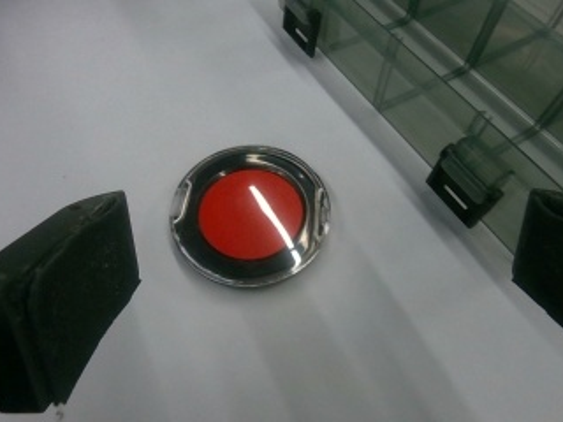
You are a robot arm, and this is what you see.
How far is the point at <488, 331> from where the picture was taken? [m] Answer: Approx. 0.132 m.
What is the distance between the camera and the point at <139, 85>? [m] Answer: Approx. 0.195 m.
I want to know how far the point at <76, 176> is from the camera. [m] Answer: Approx. 0.167 m.
Checking: how far is the point at <382, 208> from my camera right now? [m] Answer: Approx. 0.157 m.
The point at <451, 317> and the point at <39, 218>: distance? [m] Answer: Approx. 0.163 m.
